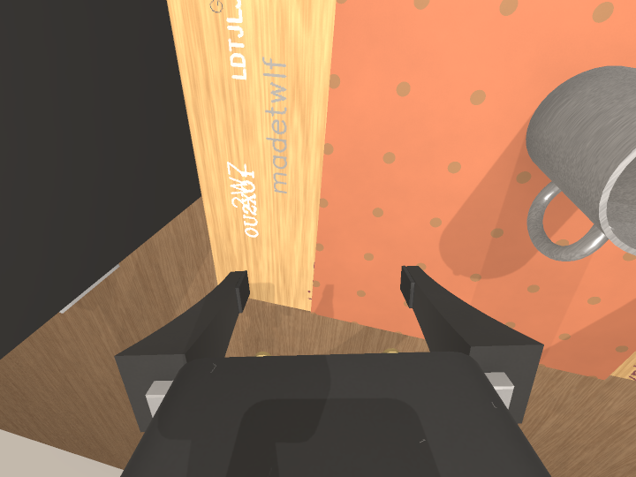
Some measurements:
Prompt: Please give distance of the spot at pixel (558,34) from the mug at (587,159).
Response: 10.5 centimeters

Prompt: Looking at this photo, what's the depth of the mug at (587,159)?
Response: 16.1 centimeters

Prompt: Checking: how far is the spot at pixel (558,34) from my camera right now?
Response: 20.5 centimeters

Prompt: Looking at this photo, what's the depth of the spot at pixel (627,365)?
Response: 33.8 centimeters

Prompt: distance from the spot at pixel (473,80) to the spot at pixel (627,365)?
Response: 35.7 centimeters

